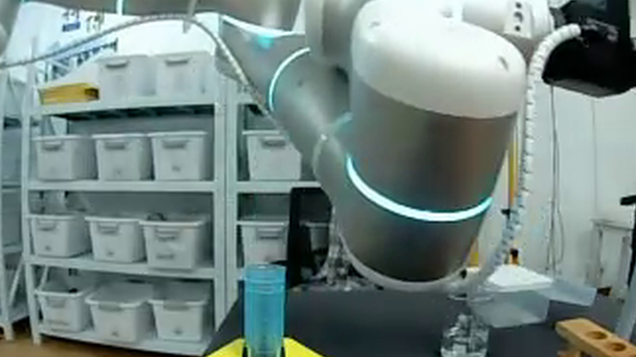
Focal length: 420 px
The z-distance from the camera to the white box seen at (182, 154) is 77.3 inches.
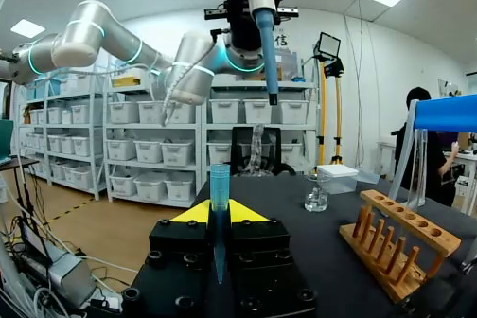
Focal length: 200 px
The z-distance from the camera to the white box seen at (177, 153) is 75.2 inches.
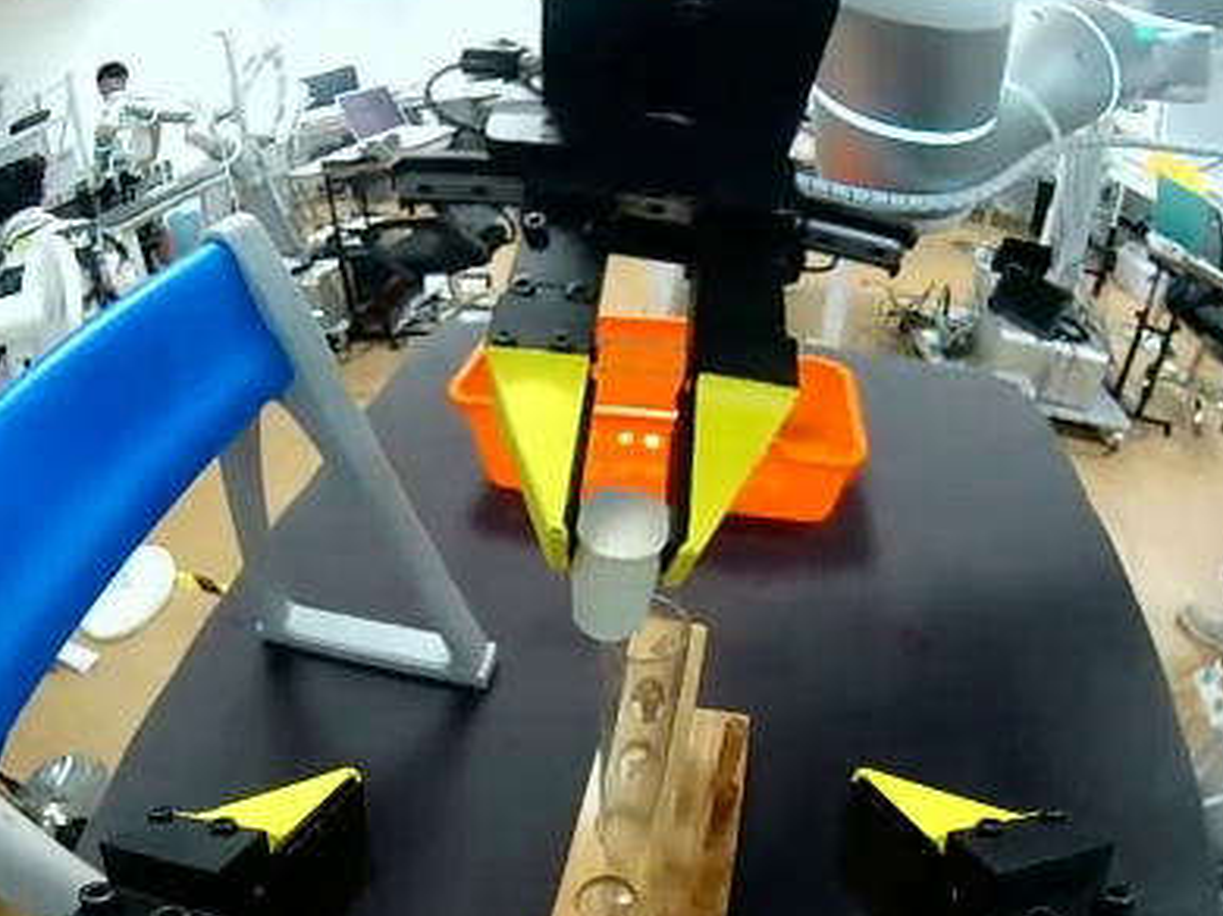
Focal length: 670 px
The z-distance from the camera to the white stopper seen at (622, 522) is 5.0 inches.
